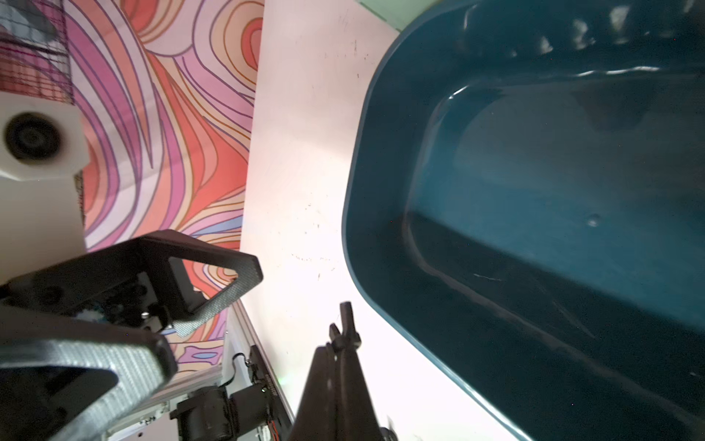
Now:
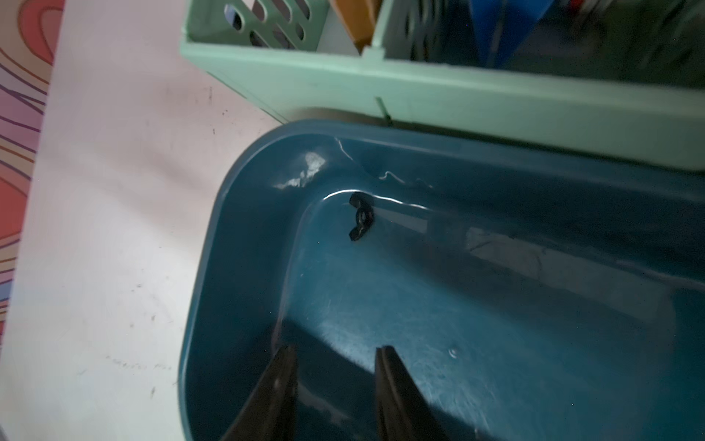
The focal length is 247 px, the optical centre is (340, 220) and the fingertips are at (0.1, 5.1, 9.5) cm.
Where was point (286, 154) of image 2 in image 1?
[416, 50]
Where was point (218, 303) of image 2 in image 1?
[364, 181]
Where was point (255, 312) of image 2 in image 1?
[389, 199]
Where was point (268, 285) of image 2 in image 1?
[400, 180]
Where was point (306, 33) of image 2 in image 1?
out of view
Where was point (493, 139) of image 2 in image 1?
out of view
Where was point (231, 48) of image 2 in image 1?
out of view
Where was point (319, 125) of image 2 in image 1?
[446, 3]
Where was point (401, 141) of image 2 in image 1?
out of view
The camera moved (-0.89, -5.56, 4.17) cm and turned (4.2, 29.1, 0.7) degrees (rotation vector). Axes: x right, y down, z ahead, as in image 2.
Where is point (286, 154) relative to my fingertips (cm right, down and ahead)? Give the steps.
Same point in image 1: (416, 50)
Lens distortion: small, but non-square pixels can throw off triangulation
Estimated depth ≈ 12.5 cm
Right of the camera ≈ -2.7 cm
Down from the camera ≈ -3.1 cm
From the fingertips = (right, down, depth) - fingertips = (-2.7, -3.1, 12.5) - (0.1, 5.1, 9.5) = (-2.8, -8.2, 3.0) cm
Between the fingers? no
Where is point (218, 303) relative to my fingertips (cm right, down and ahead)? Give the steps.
Same point in image 1: (364, 181)
Lens distortion: small, but non-square pixels can throw off triangulation
Estimated depth ≈ 13.3 cm
Right of the camera ≈ -6.6 cm
Down from the camera ≈ 4.1 cm
From the fingertips = (right, down, depth) - fingertips = (-6.6, 4.1, 13.3) - (0.1, 5.1, 9.5) = (-6.7, -1.0, 3.8) cm
Between the fingers? no
